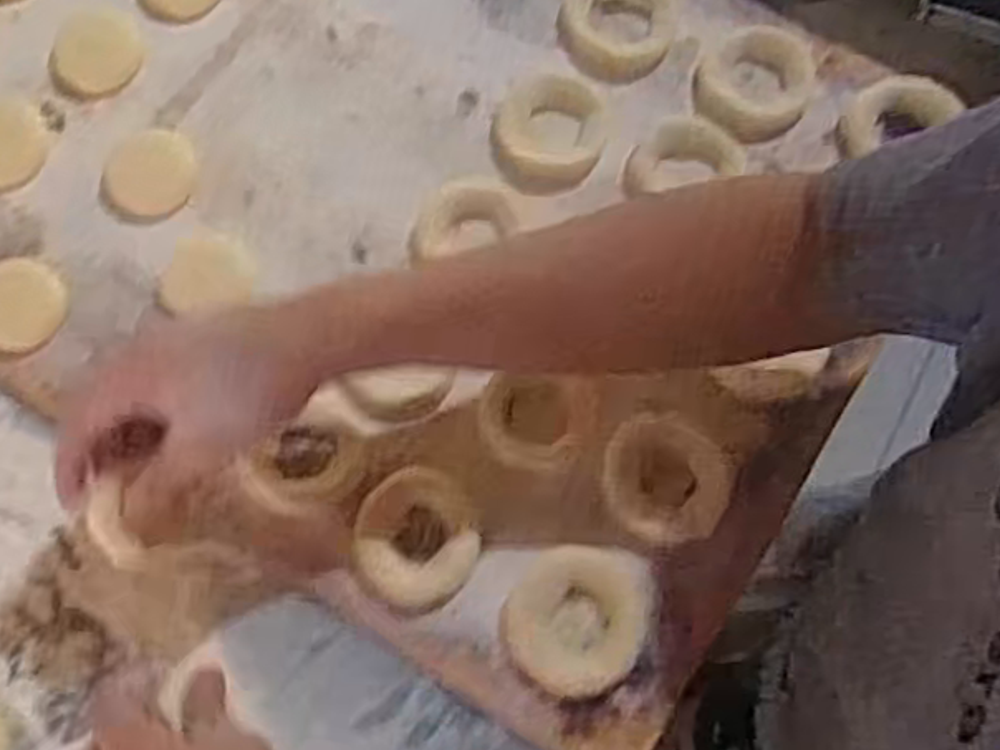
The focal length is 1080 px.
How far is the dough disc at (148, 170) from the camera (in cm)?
62.2
